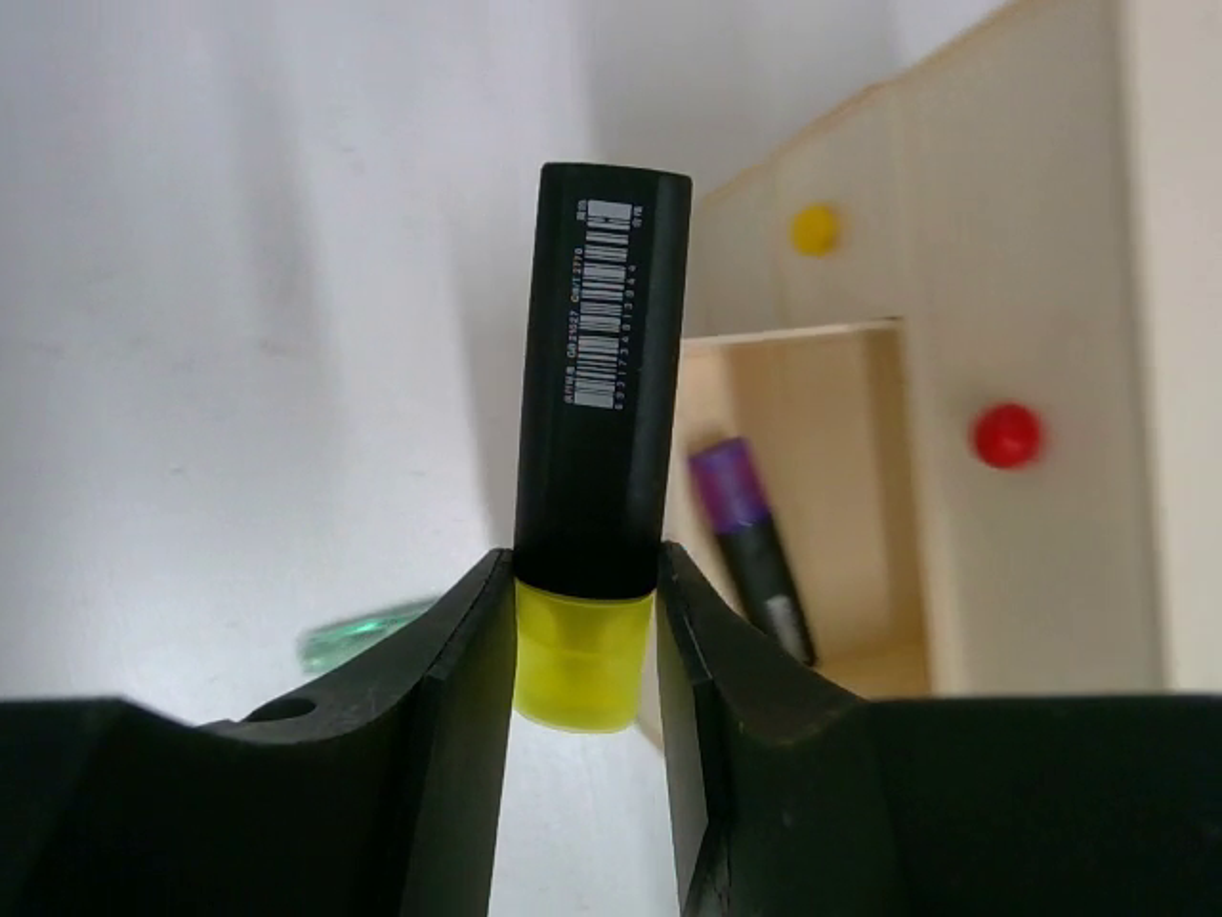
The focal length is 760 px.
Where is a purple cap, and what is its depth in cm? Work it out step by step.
Pixel: (728, 482)
Opposite edges: (715, 445), (743, 526)
Size in pixels = sqrt((743 - 715)^2 + (526 - 445)^2) = 86 px
Actual size ≈ 3.4 cm
Depth = focal length * actual size / size in pixels = 760 * 3.4 / 86 = 30.0 cm
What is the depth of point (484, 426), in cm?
36.2
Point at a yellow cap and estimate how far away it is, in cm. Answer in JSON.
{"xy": [579, 644], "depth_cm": 13.1}
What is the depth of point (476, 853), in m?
0.090
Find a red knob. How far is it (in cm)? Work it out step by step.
Pixel: (1007, 434)
Opposite edges: (1000, 406), (1016, 467)
Size in pixels = sqrt((1016 - 1000)^2 + (467 - 406)^2) = 63 px
Actual size ≈ 1.8 cm
Depth = focal length * actual size / size in pixels = 760 * 1.8 / 63 = 21.7 cm
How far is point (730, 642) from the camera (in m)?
0.094
